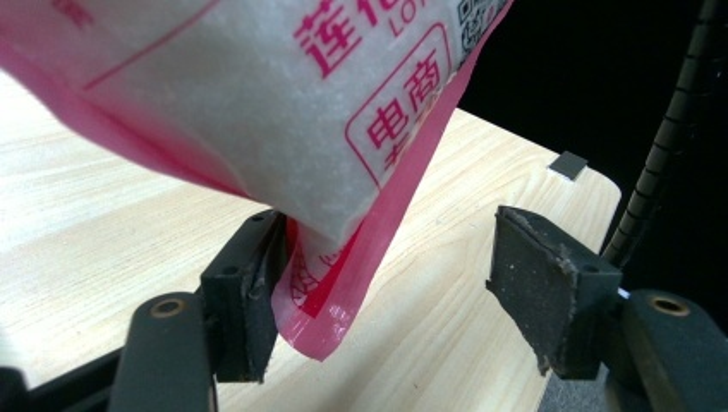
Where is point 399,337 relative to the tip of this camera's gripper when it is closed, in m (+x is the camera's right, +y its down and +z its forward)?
(0.004, 0.045, 0.037)

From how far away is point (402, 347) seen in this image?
0.147 metres

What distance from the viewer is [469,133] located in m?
0.311

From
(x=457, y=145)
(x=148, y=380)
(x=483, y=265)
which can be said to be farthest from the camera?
(x=457, y=145)

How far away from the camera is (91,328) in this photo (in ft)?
0.432

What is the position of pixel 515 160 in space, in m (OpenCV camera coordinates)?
(0.117, -0.035, 0.286)

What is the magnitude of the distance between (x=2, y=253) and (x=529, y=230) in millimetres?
194

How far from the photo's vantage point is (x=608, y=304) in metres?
0.069

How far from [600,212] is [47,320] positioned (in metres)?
0.298

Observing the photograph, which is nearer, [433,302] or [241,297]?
[241,297]

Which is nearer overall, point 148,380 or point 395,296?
point 148,380

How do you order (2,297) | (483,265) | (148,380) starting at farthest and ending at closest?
(483,265), (2,297), (148,380)

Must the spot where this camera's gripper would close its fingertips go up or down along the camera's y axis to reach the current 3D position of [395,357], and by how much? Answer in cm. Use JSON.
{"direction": "down", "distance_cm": 5.1}

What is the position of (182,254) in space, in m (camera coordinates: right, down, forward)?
(-0.080, 0.021, 0.163)

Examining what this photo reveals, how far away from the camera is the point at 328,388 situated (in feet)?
0.426

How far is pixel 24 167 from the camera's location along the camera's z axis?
0.189 metres

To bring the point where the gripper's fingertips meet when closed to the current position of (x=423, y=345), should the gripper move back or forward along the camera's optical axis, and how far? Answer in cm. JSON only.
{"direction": "forward", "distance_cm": 3.5}

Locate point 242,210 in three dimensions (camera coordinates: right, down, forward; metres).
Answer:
(-0.063, 0.002, 0.192)

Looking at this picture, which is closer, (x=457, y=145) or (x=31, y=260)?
(x=31, y=260)

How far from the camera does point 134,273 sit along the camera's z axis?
15.2 cm

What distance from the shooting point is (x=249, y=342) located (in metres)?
0.069

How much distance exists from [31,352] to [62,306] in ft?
0.058

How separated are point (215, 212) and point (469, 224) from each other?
0.454ft

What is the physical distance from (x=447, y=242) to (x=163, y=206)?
0.146m

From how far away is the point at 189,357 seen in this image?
0.177ft

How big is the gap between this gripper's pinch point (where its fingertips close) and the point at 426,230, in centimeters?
9.4

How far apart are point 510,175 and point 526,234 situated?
0.193 meters
